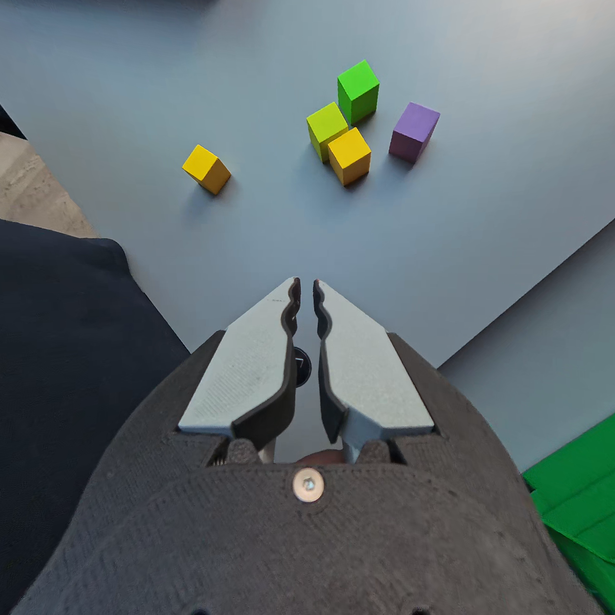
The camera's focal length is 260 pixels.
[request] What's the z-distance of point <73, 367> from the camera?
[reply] about 15.7cm
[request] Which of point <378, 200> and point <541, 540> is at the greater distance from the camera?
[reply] point <378, 200>
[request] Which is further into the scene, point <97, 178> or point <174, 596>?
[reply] point <97, 178>
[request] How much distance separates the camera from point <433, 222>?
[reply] about 21.0cm
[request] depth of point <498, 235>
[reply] about 20.1cm
